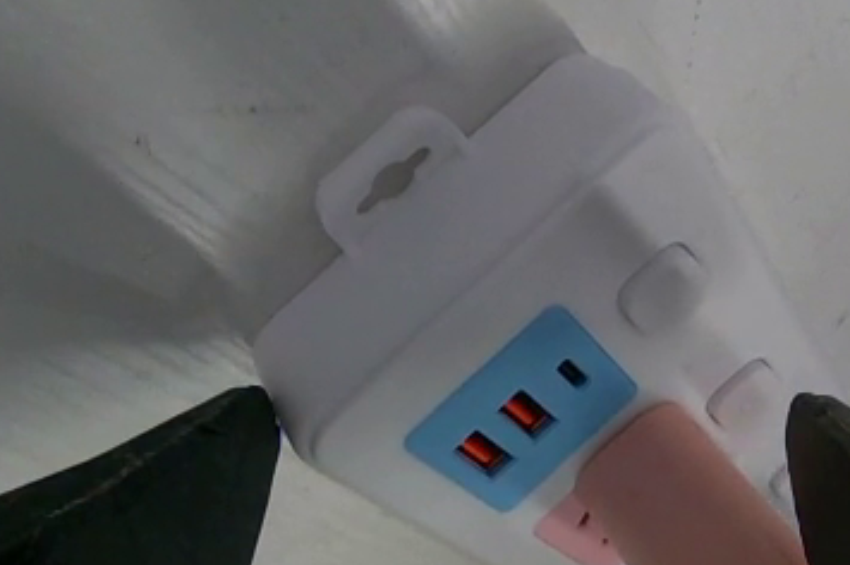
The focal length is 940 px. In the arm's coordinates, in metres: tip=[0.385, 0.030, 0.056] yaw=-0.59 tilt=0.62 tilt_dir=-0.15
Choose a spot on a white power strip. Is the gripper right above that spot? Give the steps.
White power strip: at (549, 274)
Spot straight below the gripper: (515, 399)
Gap right in the image: about 0.007 m
Gap up in the image: about 0.022 m
Image right, in the arm's axes = (cos(yaw), sin(yaw)) = (cos(-0.59), sin(-0.59)) = (0.831, -0.556)
Image up, in the arm's axes = (-sin(yaw), cos(yaw)) = (0.556, 0.831)
Move = gap right * image right + gap up * image up = 0.007 * (0.831, -0.556) + 0.022 * (0.556, 0.831) = (0.018, 0.014) m
Target = tip + move = (0.385, 0.030) + (0.018, 0.014) = (0.403, 0.044) m
Distance to move = sqrt(0.018^2 + 0.014^2) = 0.023 m
Lined up (within 0.02 m)? 0.023 >= 0.02, so no
